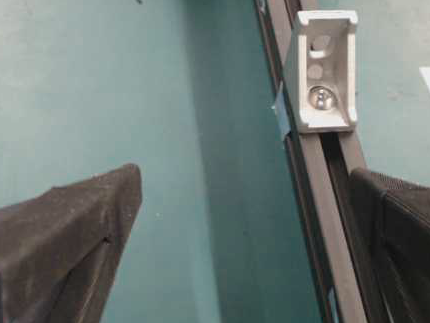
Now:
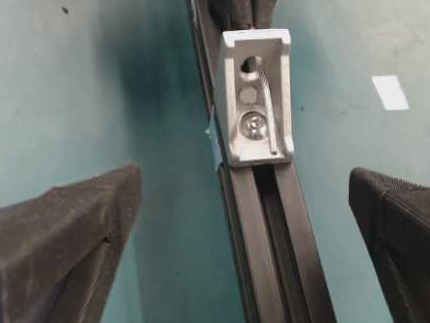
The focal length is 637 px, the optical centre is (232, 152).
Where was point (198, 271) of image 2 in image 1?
[263, 231]
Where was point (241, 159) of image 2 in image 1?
[310, 126]
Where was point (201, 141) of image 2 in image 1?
[265, 118]
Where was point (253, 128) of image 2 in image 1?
[320, 100]
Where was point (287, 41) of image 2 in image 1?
[354, 21]
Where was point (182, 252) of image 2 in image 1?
[249, 214]
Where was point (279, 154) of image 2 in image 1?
[344, 123]
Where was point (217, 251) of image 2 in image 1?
[280, 215]
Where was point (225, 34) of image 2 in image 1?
[299, 13]
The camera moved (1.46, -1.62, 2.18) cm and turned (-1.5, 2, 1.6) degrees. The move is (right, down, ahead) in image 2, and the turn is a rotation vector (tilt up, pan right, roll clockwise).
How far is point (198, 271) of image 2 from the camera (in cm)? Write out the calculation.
Same point in image 1: (263, 231)
Lens distortion: small
Without the rotation = (263, 231) rotated by (1.5, -2, -1.6) degrees = (243, 213)
Shift in y = 213 − 271 = -58 px
Pixels from centre = 213 − 152 = 61 px
Depth = (focal length × move down − pixels from centre × move ahead) ÷ shift = (637 × (-1.62) − 61 × 2.18) ÷ (-58) = (-1031.94 − 132.98) ÷ (-58) = -1164.92 ÷ (-58) = 20.1 cm
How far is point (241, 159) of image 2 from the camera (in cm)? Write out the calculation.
Same point in image 1: (310, 126)
Lens distortion: small
Without the rotation = (310, 126) rotated by (1.5, -2, -1.6) degrees = (287, 108)
Shift in y = 108 − 159 = -51 px
Pixels from centre = 108 − 152 = -44 px
Depth = (focal length × move down − pixels from centre × move ahead) ÷ shift = (637 × (-1.62) − (-44) × 2.18) ÷ (-51) = (-1031.94 − (-95.92)) ÷ (-51) = -936.02 ÷ (-51) = 18.4 cm
